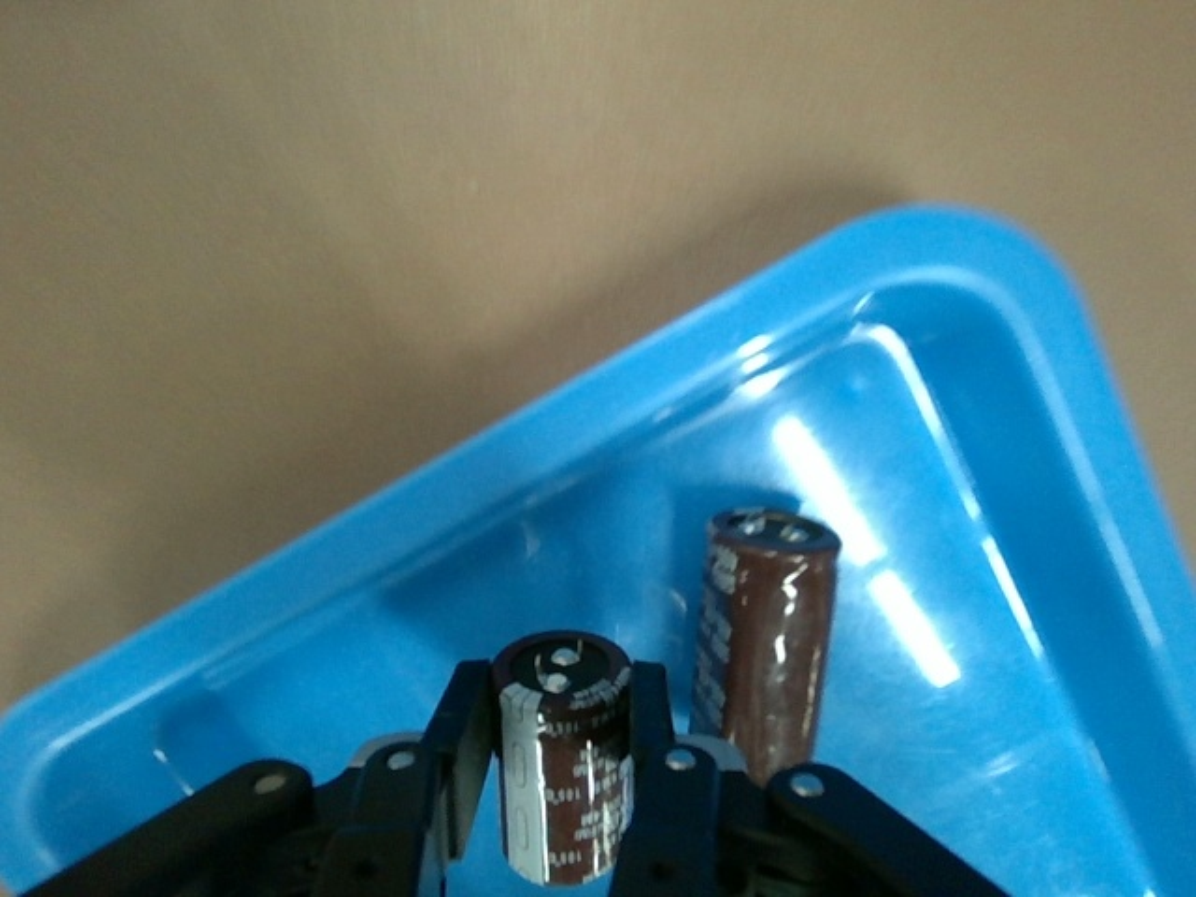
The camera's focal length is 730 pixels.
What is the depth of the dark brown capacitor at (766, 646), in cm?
16.4
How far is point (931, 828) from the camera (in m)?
0.20
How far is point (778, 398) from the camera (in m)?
0.17
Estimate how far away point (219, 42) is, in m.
0.15
